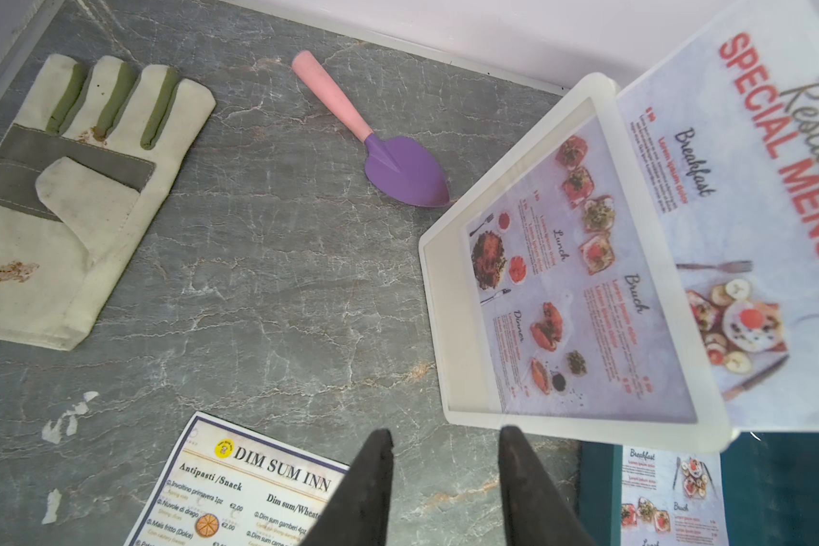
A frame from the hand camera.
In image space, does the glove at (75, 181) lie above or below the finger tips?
above

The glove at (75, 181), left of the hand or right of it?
left

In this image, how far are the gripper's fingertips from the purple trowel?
0.303 m

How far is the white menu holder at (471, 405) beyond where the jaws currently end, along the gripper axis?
0.124 m

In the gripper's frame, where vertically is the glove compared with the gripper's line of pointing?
0.021 m up

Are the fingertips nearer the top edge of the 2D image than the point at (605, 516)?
yes

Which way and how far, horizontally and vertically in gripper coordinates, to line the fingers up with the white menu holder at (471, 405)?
0.027 m right; 0.126 m down

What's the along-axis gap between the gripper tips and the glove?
0.222 m

